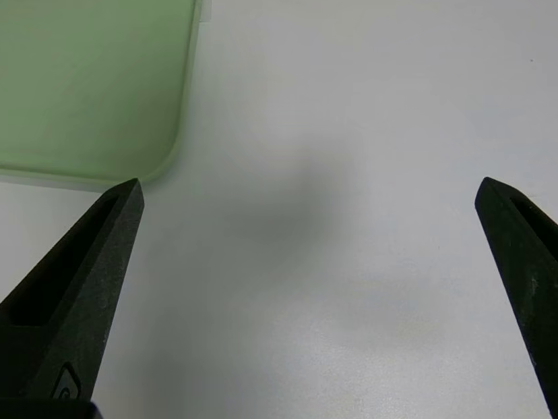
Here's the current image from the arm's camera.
the point at (x=457, y=268) z-depth = 10 inches
the point at (x=112, y=165) camera distance = 10 inches
viewer distance to the point at (x=104, y=36) = 10 inches
